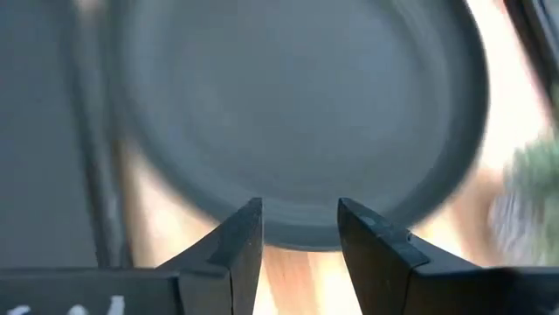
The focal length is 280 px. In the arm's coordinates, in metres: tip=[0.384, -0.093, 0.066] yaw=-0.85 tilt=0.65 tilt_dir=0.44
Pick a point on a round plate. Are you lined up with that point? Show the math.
Round plate: pixel (307, 103)
Spot straight below the gripper: (269, 218)
Offset right in the picture: about 0.026 m
Offset up in the picture: about 0.081 m
Picture right, in the arm's axes = (cos(yaw), sin(yaw)) = (cos(-0.85), sin(-0.85)) = (0.660, -0.751)
Picture up, in the arm's axes = (-sin(yaw), cos(yaw)) = (0.751, 0.660)
Move = offset right * picture right + offset up * picture up = 0.026 * (0.660, -0.751) + 0.081 * (0.751, 0.660) = (0.078, 0.034) m
New position = tip + move = (0.384, -0.093) + (0.078, 0.034) = (0.462, -0.059) m
Length of the move = sqrt(0.078^2 + 0.034^2) = 0.085 m
Lined up (within 0.02 m)? 0.085 >= 0.02, so no
